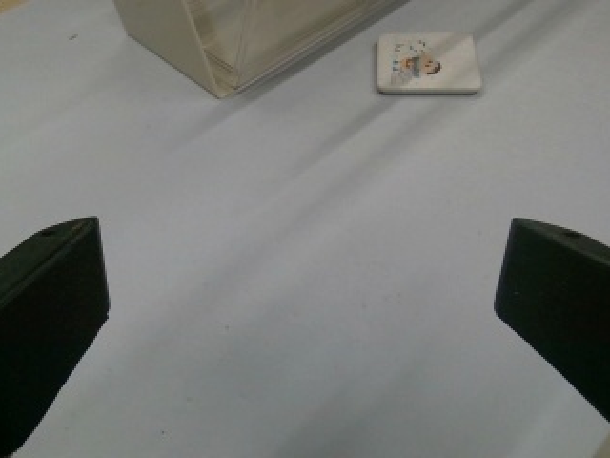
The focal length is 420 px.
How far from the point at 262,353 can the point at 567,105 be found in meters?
0.211

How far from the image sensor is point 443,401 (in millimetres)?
153

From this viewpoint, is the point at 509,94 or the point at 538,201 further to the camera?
the point at 509,94

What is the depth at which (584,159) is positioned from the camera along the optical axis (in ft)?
0.703

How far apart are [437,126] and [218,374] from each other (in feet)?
0.561

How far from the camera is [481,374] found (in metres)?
0.158

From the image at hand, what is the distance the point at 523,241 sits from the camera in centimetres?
9.2

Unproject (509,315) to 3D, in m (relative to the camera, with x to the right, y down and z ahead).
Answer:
(0.046, 0.020, 0.098)

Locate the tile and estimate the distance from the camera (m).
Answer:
(427, 63), 0.259 m

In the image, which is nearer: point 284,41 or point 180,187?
point 180,187

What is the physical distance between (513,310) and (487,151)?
0.145m

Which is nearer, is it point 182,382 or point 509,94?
point 182,382

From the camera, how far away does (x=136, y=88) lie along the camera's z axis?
270mm

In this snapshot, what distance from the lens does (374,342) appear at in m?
0.166

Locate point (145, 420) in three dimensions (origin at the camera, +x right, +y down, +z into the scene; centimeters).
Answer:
(-6.0, 7.3, 15.2)

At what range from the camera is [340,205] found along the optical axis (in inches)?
8.07

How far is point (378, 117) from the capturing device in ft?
0.787

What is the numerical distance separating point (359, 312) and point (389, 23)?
21.9cm
